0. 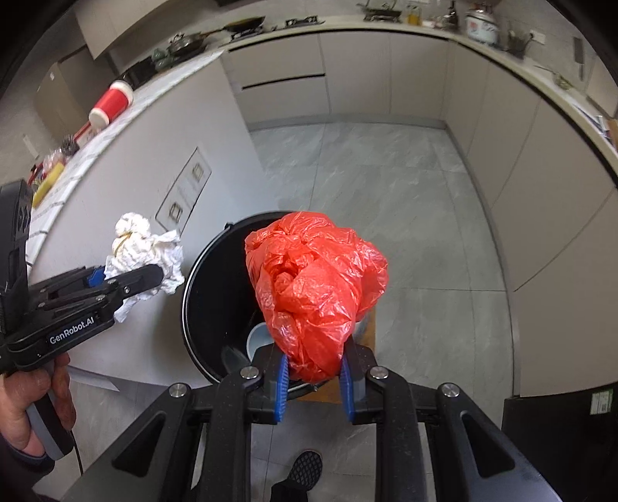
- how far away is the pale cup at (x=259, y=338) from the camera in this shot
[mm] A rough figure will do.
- 403 mm
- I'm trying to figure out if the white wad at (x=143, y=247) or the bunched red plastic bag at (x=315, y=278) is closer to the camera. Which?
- the bunched red plastic bag
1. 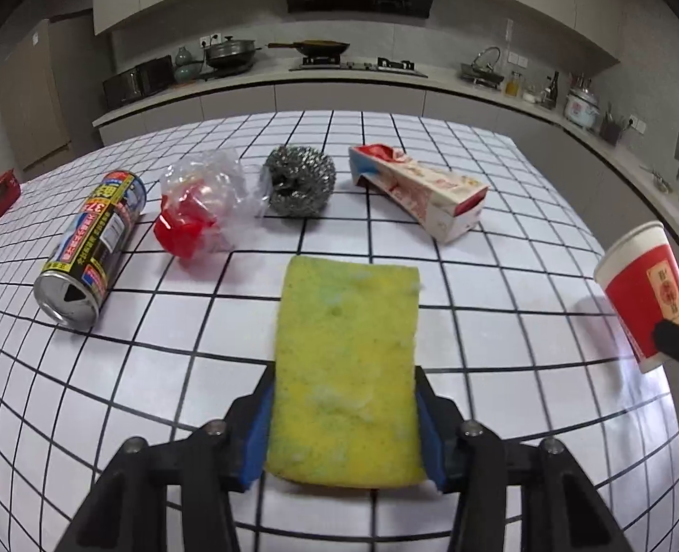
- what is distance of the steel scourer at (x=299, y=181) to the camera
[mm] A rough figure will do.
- 181 mm
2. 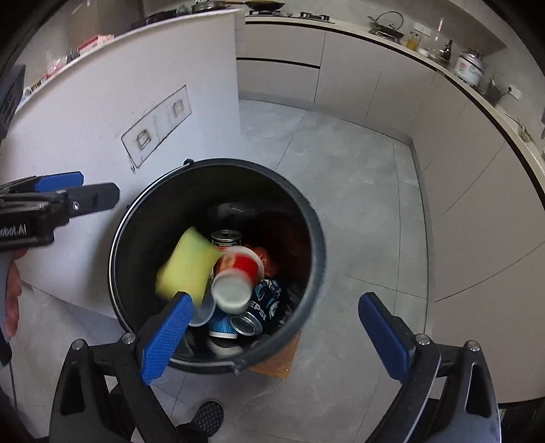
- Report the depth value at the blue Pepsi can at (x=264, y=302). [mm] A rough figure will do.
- 331 mm
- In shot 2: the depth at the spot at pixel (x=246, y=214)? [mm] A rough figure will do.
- 320 mm
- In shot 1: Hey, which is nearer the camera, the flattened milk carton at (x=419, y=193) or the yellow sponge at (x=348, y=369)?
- the yellow sponge
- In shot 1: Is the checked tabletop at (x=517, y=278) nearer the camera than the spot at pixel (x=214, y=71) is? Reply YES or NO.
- YES
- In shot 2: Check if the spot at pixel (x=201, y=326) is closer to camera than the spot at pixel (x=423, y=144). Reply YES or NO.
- YES
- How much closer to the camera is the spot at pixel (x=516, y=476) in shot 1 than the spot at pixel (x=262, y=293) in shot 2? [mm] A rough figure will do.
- 277 mm
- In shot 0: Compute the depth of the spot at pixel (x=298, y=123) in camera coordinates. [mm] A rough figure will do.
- 1625 mm
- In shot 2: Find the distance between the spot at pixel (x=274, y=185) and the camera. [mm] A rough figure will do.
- 244 mm
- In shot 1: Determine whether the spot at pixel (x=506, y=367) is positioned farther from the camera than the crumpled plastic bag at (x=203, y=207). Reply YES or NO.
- NO
